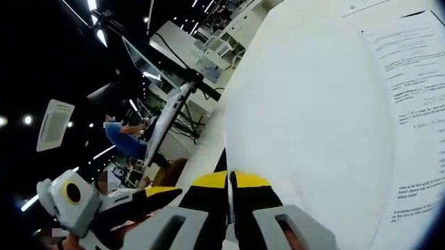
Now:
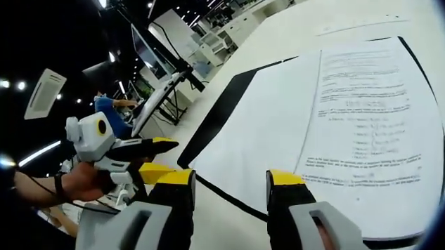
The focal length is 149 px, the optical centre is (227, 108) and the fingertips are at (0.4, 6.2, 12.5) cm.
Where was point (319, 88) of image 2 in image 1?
[385, 81]
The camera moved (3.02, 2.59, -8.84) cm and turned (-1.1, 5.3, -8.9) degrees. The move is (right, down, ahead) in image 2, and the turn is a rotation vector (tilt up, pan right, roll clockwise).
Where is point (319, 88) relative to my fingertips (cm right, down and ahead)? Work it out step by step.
Same point in image 1: (385, 81)
Lens distortion: too large to triangulate
Depth ≈ 19.2 cm
Right of the camera ≈ 13.8 cm
Down from the camera ≈ -3.0 cm
Offset = (right, down, depth) - fingertips = (13.8, -3.0, 19.2) - (0.4, 6.2, 12.5) = (13.4, -9.2, 6.7) cm
If I closed now, would that point be between the fingertips? no
